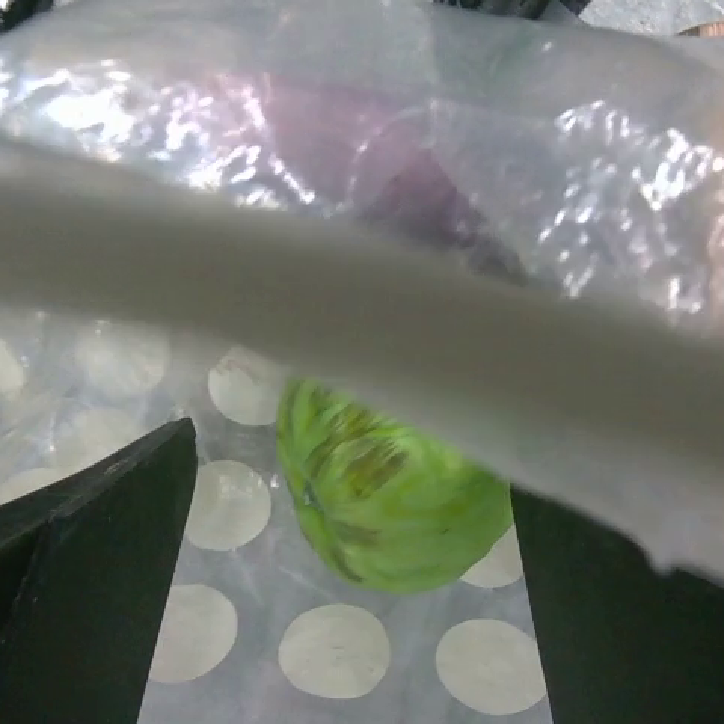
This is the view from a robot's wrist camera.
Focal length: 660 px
the knobbly round green toy fruit seen at <401, 509> aperture needed (cm): 6
camera range to the knobbly round green toy fruit seen at <401, 509> (cm): 15
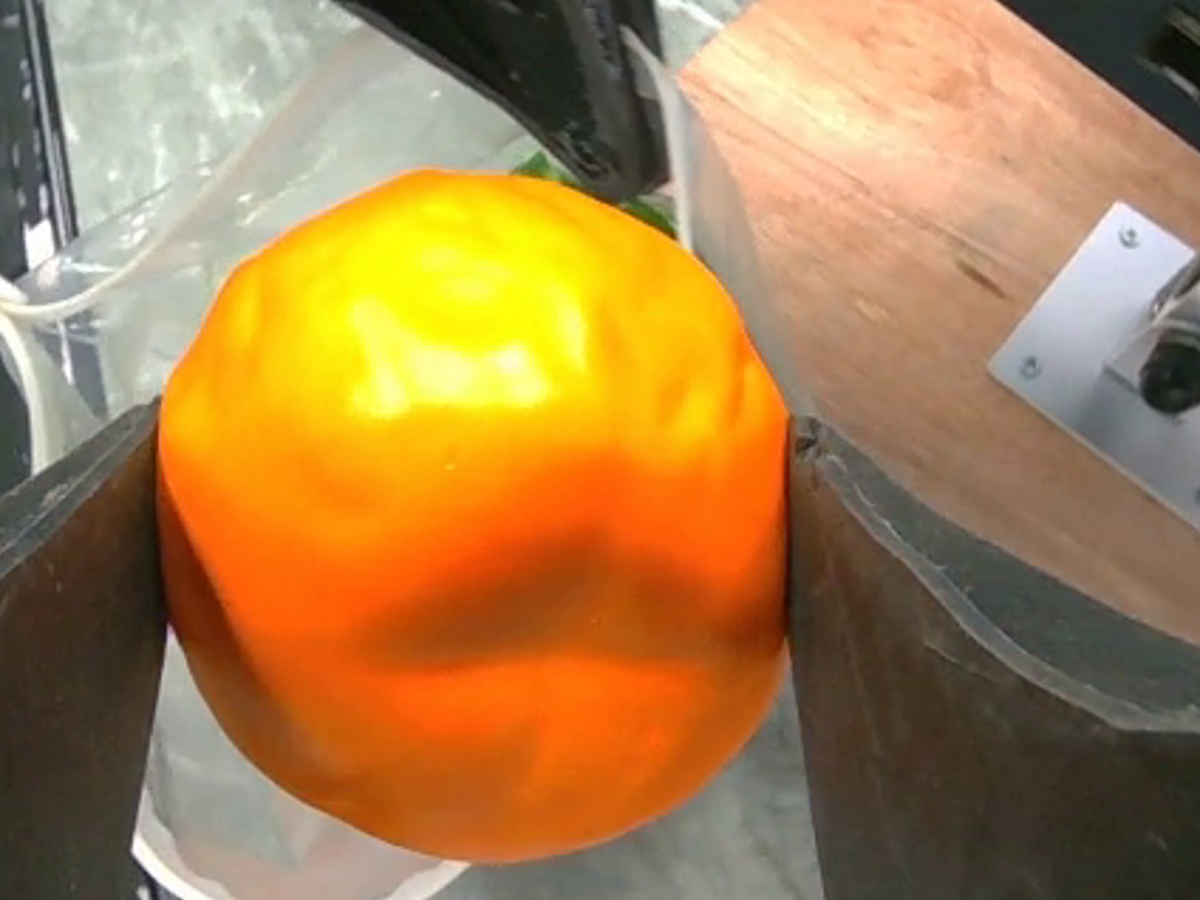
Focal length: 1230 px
the orange fruit seen at <474, 437> aperture needed (cm): 7
camera range to the orange fruit seen at <474, 437> (cm): 12
